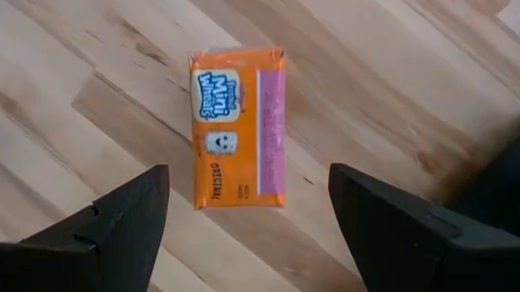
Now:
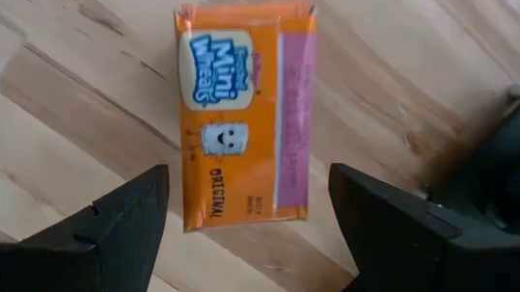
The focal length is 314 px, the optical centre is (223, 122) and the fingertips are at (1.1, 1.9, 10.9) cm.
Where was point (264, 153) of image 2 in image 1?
[249, 154]
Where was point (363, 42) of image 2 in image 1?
[371, 71]
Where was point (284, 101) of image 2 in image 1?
[262, 117]
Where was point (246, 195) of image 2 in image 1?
[237, 183]
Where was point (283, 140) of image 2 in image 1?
[262, 144]
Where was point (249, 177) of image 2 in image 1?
[239, 170]
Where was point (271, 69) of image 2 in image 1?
[253, 95]
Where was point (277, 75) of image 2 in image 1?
[256, 99]
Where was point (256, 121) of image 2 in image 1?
[242, 131]
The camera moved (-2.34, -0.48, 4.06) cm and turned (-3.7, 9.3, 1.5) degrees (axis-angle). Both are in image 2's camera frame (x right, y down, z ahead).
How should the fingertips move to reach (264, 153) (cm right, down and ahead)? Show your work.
Match in image 1: (249, 154)
Lens distortion: small
Corrected for the turn = (249, 154) rotated by (3.7, -9.3, -1.5) degrees = (198, 134)
Shift in x = 198 - 264 = -66 px
Pixels from centre = 198 - 223 = -25 px
Depth = (focal length * move right - pixels from centre * move ahead) / shift = (314 * (-2.34) - (-25) * 4.06) / (-66) = (-734.76 - (-101.5)) / (-66) = -633.26 / (-66) = 9.6 cm
Right of the camera = (x - centre x) * depth / focal length = (264 - 223) * 9.6 / 314 = 1.3 cm
Down from the camera = (y - centre y) * depth / focal length = (153 - 122) * 9.6 / 314 = 0.9 cm
From the fingertips = (right, down, depth) - fingertips = (1.3, 0.9, 9.6) - (1.1, 1.9, 10.9) = (0.2, -1.0, -1.3) cm
Between the fingers? maybe
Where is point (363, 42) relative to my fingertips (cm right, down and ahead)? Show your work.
Match in image 1: (371, 71)
Lens distortion: small
Corrected for the turn = (371, 71) rotated by (3.7, -9.3, -1.5) degrees = (313, 51)
Shift in x = 313 - 363 = -50 px
Pixels from centre = 313 - 223 = 90 px
Depth = (focal length * move right - pixels from centre * move ahead) / shift = (314 * (-2.34) - 90 * 4.06) / (-50) = (-734.76 - 365.4) / (-50) = -1100.16 / (-50) = 22.0 cm
Right of the camera = (x - centre x) * depth / focal length = (363 - 223) * 22.0 / 314 = 9.8 cm
Down from the camera = (y - centre y) * depth / focal length = (42 - 122) * 22.0 / 314 = -5.6 cm
From the fingertips = (right, down, depth) - fingertips = (9.8, -5.6, 22.0) - (1.1, 1.9, 10.9) = (8.7, -7.5, 11.1) cm
Between the fingers? no
